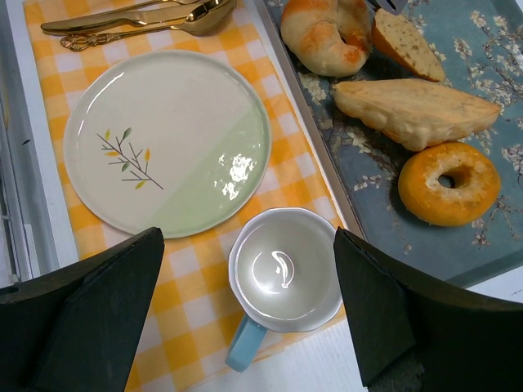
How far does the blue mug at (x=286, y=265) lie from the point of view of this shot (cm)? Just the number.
30.6
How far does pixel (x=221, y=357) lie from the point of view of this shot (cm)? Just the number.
28.3
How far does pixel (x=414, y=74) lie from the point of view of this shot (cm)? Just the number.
34.6
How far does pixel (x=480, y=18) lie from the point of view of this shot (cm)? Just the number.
40.7
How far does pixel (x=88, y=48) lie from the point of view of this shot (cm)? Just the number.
36.1
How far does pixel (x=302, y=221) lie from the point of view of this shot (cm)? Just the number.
23.4
